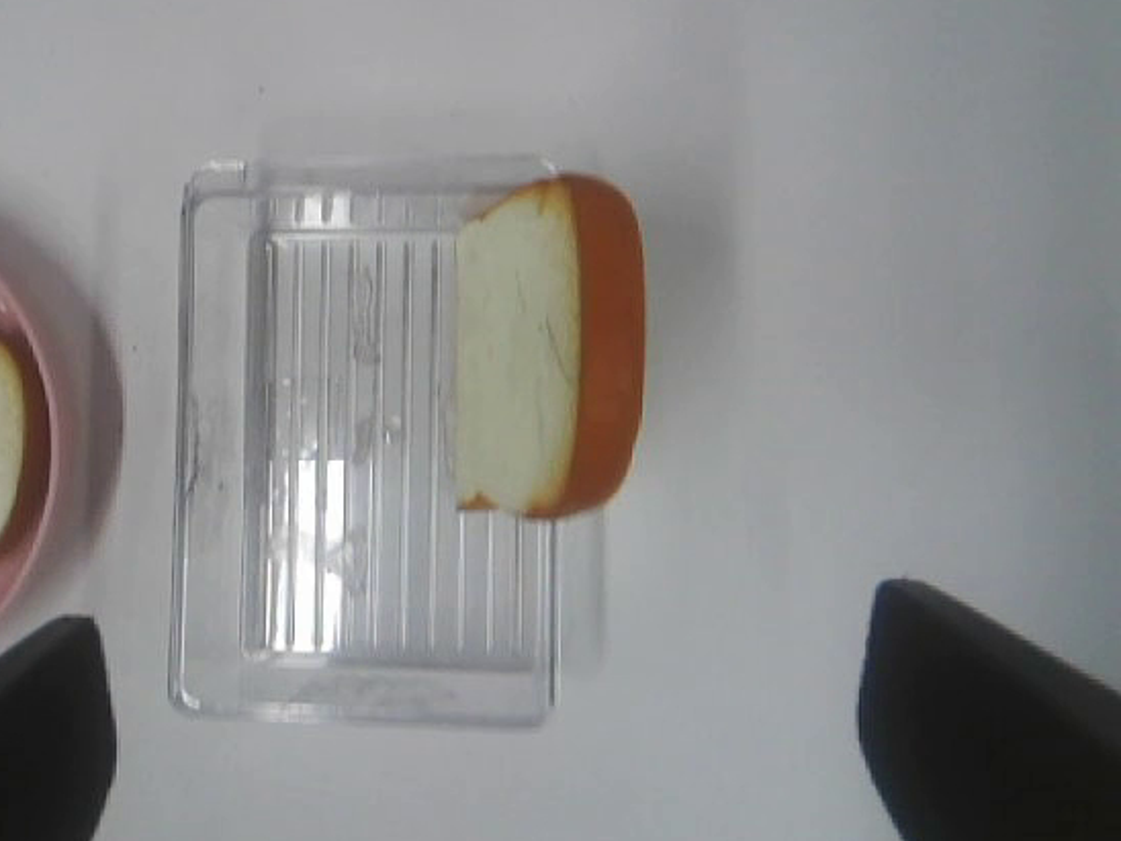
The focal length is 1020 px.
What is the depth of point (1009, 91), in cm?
37.5
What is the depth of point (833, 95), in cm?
38.2
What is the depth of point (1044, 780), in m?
0.087
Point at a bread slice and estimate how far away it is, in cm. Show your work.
Pixel: (551, 260)
Endpoints: (548, 516), (551, 181)
Span in the image = √((551 - 548)² + (516 - 181)²) = 335 px
Actual span ≈ 9.4 cm
Distance from the camera = focal length × actual span / span in the image = 1020 × 9.4 / 335 = 28.6 cm
